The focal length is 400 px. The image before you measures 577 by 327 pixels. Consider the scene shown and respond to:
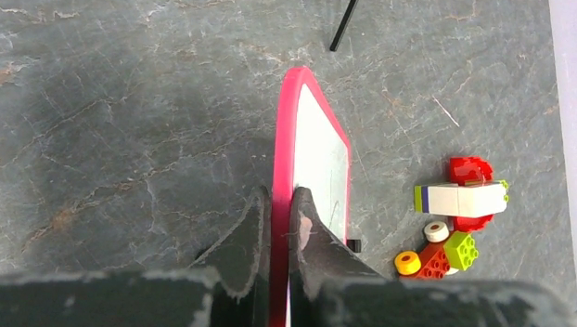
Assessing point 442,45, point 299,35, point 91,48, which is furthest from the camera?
point 442,45

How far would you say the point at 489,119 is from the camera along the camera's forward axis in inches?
23.62

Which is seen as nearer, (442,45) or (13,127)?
(13,127)

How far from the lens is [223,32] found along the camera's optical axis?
0.346 m

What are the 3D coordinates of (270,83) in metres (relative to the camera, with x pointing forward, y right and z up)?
(0.374, -0.017, 0.076)

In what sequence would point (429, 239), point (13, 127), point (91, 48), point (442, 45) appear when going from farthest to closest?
point (442, 45)
point (429, 239)
point (91, 48)
point (13, 127)

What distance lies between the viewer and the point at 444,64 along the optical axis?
53.7cm

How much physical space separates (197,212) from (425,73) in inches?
13.61

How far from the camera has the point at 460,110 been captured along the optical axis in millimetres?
556

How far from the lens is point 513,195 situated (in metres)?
0.635

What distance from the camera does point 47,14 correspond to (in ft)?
0.883

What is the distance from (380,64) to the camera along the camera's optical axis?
0.463 m

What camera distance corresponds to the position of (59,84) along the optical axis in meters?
0.274

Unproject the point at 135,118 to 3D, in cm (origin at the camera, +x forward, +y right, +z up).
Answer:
(30.3, -11.7, 3.5)

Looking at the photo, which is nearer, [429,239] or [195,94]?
[195,94]

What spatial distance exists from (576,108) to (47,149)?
87.2 centimetres

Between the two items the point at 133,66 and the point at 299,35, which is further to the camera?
the point at 299,35

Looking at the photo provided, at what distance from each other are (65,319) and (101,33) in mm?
304

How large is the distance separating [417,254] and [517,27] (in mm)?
441

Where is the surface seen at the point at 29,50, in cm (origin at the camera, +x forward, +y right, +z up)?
(26.3, -17.5, 7.6)

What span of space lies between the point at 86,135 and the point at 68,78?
4.1 centimetres

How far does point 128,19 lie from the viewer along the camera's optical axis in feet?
0.985

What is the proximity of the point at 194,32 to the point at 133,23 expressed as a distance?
0.050 metres
